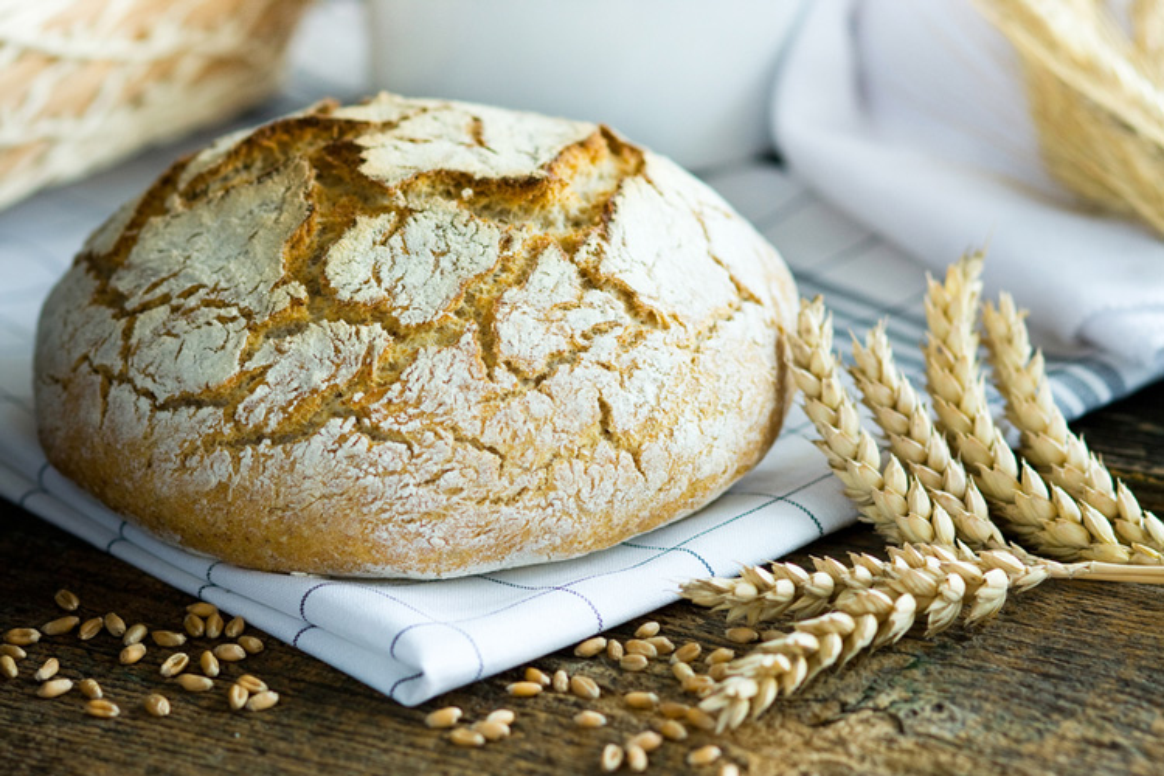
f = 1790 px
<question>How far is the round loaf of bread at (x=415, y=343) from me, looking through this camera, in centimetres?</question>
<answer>~43.0 centimetres.</answer>
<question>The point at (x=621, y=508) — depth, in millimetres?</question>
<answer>~437 millimetres.</answer>
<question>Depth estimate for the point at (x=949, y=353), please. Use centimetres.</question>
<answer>~47.2 centimetres.</answer>
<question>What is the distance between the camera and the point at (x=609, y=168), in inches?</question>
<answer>~18.8 inches.</answer>
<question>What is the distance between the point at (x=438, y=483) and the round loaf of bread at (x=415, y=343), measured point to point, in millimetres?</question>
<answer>~35 millimetres.</answer>
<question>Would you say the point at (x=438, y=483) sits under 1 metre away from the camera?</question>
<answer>Yes.</answer>
